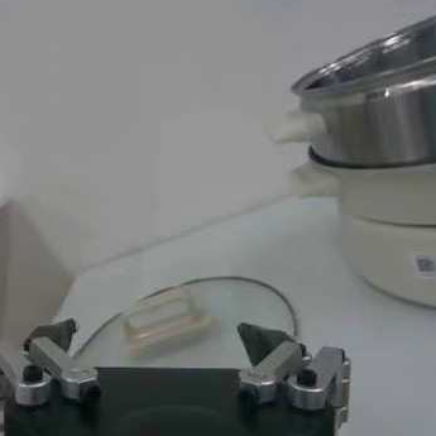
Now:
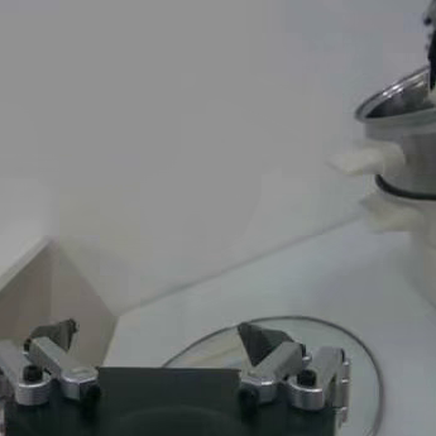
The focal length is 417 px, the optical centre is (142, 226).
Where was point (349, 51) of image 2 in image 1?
[305, 26]
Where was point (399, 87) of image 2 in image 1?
[337, 66]
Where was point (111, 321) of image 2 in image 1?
[67, 281]
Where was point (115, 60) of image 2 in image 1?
[78, 19]
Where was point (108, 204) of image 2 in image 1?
[67, 165]
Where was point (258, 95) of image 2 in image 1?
[216, 64]
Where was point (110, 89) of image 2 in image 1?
[72, 49]
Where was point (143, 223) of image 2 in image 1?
[101, 185]
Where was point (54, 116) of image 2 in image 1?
[15, 74]
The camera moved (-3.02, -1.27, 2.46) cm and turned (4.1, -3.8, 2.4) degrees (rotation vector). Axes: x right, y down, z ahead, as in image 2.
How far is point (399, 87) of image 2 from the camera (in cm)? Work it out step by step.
Match in image 1: (337, 66)
Lens distortion: small
Corrected for the turn = (337, 66) rotated by (-4.1, 3.8, -2.4) degrees = (360, 86)
Shift in x = 360 − 399 = -39 px
Pixels from centre = 360 − 142 = 218 px
Depth = (focal length × move right − pixels from centre × move ahead) / shift = (417 × (-3.02) − 218 × 2.46) / (-39) = (-1259.34 − 536.28) / (-39) = -1795.62 / (-39) = 46.0 cm
